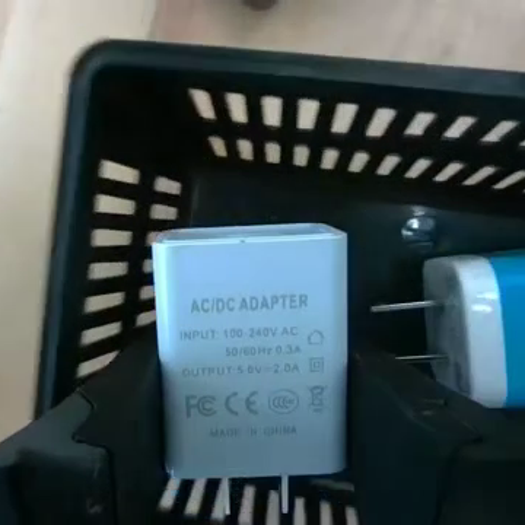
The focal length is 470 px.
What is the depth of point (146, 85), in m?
0.087
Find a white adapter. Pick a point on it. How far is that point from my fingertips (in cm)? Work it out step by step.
Where the fingertips would meet: at (250, 349), depth ≈ 11.0 cm
White adapter: at (250, 279), depth ≈ 8.8 cm
Forward = object depth − fingertip depth = 8.8 − 11.0 = -2.2 cm
Right of the fingertips ≈ -0.2 cm
Down from the fingertips ≈ -1.7 cm
Straight-line distance = √(forward² + right² + down²) = √((-2.2)² + (-0.2)² + (-1.7)²) = 2.8 cm
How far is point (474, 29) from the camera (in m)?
0.121
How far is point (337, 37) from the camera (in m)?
0.126
